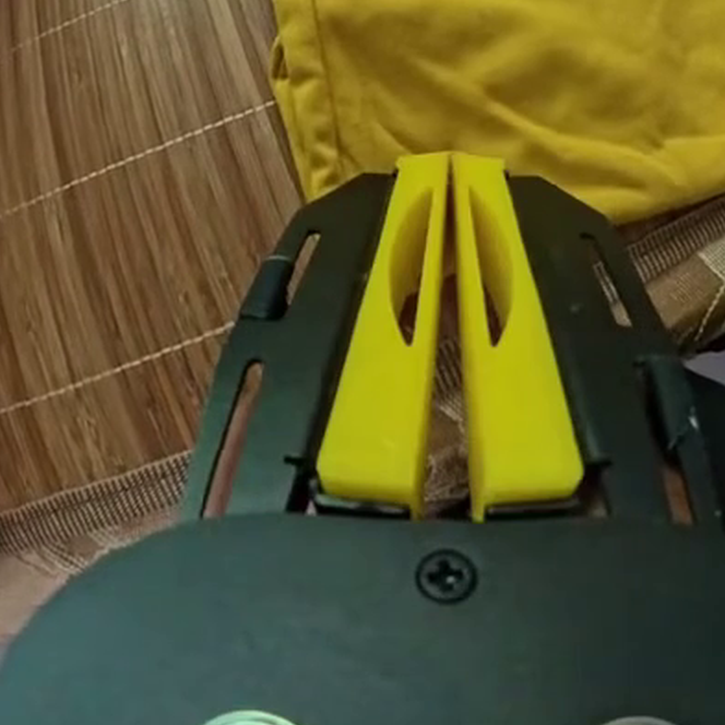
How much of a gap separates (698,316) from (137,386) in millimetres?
240

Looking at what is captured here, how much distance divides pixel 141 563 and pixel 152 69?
0.671ft

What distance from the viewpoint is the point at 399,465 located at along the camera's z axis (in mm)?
72

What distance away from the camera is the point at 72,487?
202mm

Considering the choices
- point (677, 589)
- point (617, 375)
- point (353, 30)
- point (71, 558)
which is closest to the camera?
point (677, 589)

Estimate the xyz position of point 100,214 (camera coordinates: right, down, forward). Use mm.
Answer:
(-108, -52, 195)

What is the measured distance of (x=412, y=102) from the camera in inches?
7.08

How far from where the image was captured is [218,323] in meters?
0.197

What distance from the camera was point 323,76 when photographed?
0.172 metres

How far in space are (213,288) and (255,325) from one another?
0.119 m

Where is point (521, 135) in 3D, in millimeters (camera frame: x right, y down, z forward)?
(62, -87, 182)

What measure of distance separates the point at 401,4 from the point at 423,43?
0.80 inches

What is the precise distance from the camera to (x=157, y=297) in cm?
19.7

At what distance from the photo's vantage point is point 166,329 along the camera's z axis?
0.649ft

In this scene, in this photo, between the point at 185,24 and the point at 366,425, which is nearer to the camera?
the point at 366,425

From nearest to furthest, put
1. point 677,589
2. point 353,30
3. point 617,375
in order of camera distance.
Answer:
point 677,589 → point 617,375 → point 353,30

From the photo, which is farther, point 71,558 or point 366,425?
point 71,558

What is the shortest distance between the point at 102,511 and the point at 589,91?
0.874 ft

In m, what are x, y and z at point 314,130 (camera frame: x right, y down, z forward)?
(-0.020, -0.084, 0.178)

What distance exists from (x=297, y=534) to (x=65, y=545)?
0.201 metres

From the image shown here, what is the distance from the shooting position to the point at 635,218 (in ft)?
0.620

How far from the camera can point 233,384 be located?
0.270 ft

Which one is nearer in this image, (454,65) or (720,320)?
(454,65)
